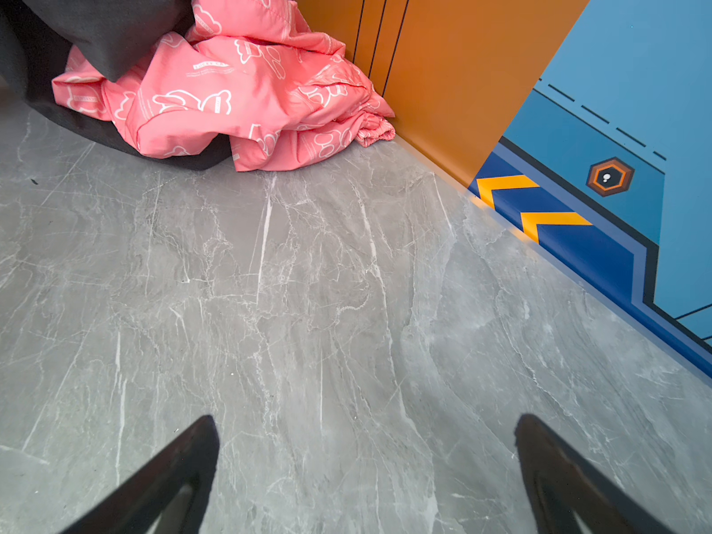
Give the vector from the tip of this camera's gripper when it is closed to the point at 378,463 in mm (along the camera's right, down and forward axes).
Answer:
(17, 109, 165)

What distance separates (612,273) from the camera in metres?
0.414

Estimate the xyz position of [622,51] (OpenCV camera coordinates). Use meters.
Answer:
(0.273, -0.206, 0.290)

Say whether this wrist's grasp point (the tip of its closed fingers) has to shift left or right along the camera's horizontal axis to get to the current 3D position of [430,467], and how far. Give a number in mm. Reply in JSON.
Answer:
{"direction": "right", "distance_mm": 63}

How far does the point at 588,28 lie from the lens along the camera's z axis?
29.7 centimetres

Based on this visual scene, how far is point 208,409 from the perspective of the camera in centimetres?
25.7

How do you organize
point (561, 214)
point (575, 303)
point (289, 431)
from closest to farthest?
1. point (289, 431)
2. point (575, 303)
3. point (561, 214)

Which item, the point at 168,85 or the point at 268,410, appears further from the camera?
the point at 168,85

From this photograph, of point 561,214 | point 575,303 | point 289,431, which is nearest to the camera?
point 289,431

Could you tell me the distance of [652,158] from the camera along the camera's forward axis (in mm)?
320

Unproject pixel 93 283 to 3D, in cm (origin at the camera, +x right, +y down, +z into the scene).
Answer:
(-24.2, 1.4, 28.8)

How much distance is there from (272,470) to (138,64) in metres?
0.385

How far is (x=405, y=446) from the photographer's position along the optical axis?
27.1 centimetres

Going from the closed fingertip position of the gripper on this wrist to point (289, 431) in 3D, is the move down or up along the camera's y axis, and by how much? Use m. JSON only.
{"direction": "down", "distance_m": 0.083}

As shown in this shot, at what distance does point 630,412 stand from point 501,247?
223 mm

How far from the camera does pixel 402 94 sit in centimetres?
47.8

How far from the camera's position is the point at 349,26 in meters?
0.475

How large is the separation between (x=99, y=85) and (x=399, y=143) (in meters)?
0.376

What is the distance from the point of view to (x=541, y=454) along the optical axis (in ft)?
0.264

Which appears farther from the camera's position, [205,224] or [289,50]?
[289,50]

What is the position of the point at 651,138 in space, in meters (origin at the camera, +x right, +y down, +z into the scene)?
(0.323, -0.132, 0.311)

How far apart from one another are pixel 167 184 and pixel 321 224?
0.182m

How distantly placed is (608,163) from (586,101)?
0.076 m

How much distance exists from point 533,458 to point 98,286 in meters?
0.353

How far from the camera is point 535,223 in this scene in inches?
17.72

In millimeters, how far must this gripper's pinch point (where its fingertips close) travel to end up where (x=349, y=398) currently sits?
197

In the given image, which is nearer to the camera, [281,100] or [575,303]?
[281,100]
